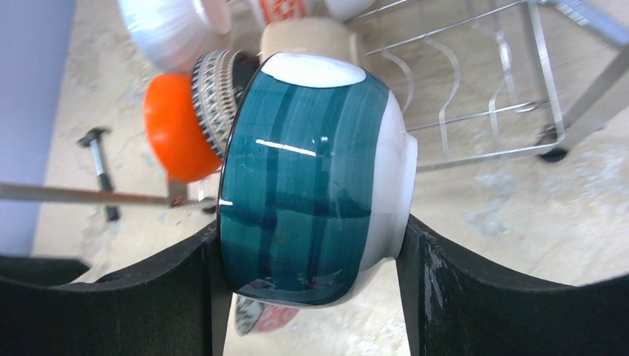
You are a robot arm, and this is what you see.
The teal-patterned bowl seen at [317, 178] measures 2.5 inches across.
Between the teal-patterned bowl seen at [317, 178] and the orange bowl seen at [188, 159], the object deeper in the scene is the orange bowl.
